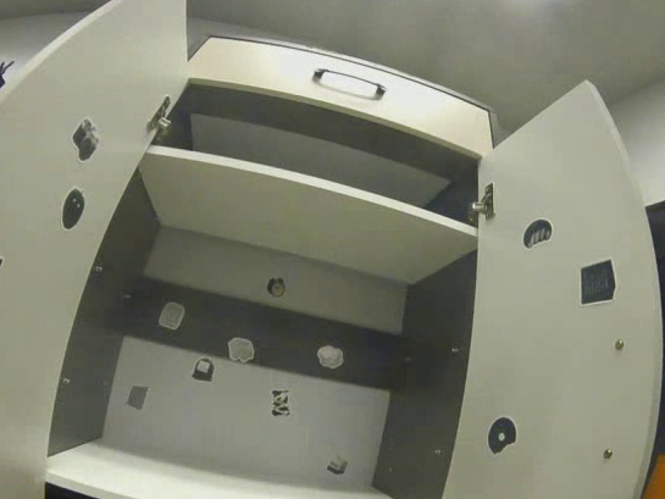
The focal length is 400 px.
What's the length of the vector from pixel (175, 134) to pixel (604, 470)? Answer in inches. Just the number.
27.7
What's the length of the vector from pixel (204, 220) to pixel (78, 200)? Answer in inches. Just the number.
12.6
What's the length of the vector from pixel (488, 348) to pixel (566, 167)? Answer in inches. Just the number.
9.9
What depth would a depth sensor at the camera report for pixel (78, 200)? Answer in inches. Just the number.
12.4
